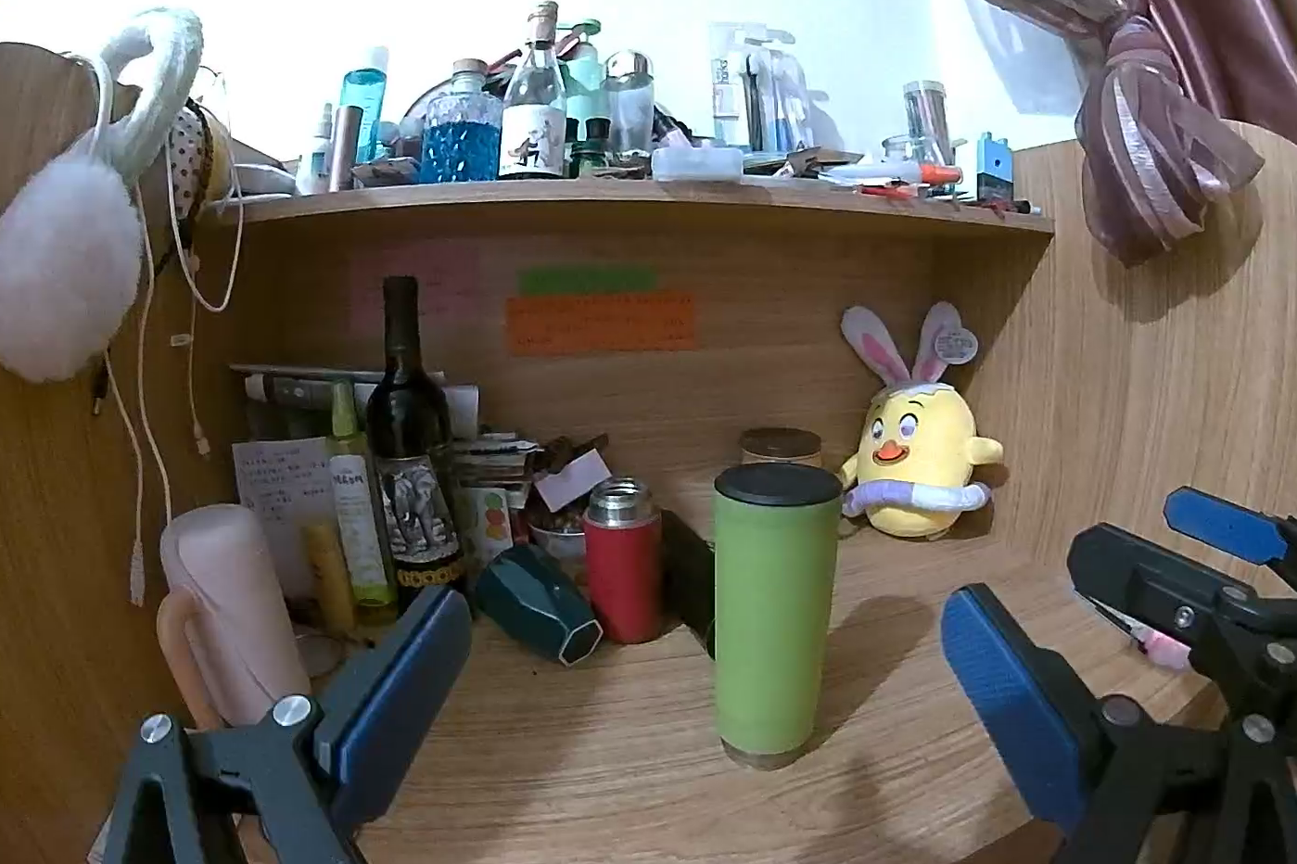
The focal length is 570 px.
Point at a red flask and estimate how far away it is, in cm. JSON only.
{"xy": [621, 563], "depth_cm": 41.9}
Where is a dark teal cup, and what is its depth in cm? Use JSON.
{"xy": [540, 607], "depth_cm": 39.9}
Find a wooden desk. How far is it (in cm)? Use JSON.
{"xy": [614, 831], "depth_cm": 25.1}
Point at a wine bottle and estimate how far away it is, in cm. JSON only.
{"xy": [410, 439], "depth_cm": 38.8}
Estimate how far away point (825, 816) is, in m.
0.26
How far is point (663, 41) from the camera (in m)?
0.55
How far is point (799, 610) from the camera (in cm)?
27.5
